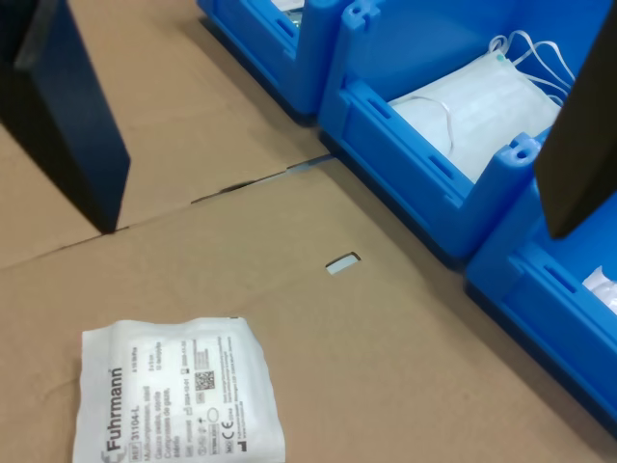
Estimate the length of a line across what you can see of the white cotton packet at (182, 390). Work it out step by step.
Real size ≈ 8.3 cm
Opposite edges: (80, 390), (273, 390)
Apparent size = 273 - 80 = 193 px
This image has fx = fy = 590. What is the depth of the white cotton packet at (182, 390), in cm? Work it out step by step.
Depth = focal length * real size / apparent size = 590 * 8.3 / 193 = 25.4 cm
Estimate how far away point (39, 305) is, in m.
0.30
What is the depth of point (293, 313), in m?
0.34
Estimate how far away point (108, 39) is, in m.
0.45
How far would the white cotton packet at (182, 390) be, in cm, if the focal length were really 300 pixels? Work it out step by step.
Depth = focal length * real size / apparent size = 300 * 8.3 / 193 = 12.9 cm
